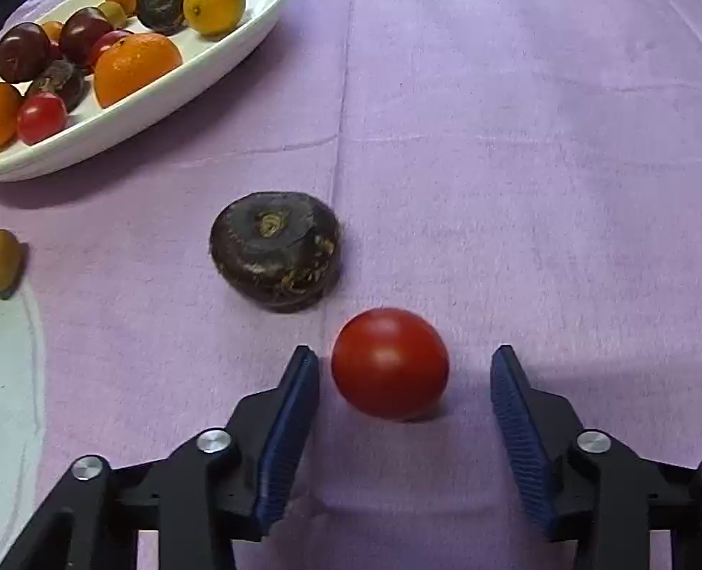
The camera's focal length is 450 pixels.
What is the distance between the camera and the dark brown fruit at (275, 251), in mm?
130 millimetres
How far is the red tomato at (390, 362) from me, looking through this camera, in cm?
10.3 centimetres
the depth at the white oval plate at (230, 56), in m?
0.178 metres
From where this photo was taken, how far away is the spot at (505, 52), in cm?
18.9 centimetres
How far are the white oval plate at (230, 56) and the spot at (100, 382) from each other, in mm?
146 millimetres
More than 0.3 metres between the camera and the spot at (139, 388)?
nope
